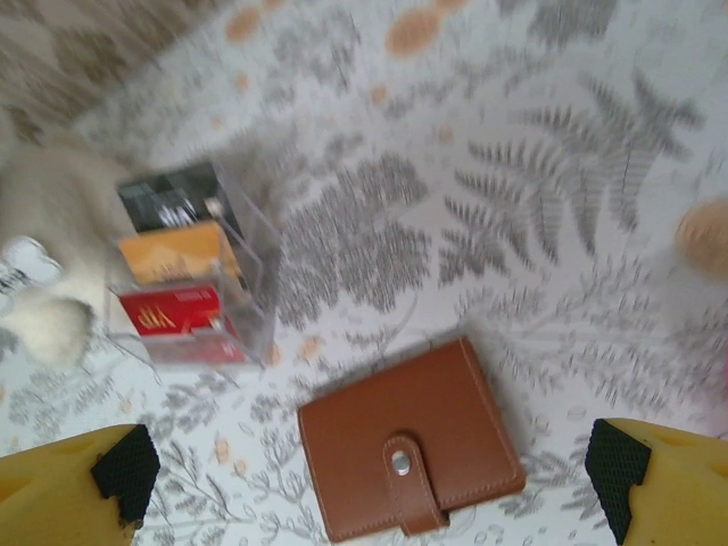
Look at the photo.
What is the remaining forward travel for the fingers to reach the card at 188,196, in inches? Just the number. 8.1
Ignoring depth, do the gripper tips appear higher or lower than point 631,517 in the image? higher
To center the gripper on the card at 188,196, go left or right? left
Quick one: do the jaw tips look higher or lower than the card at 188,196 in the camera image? lower
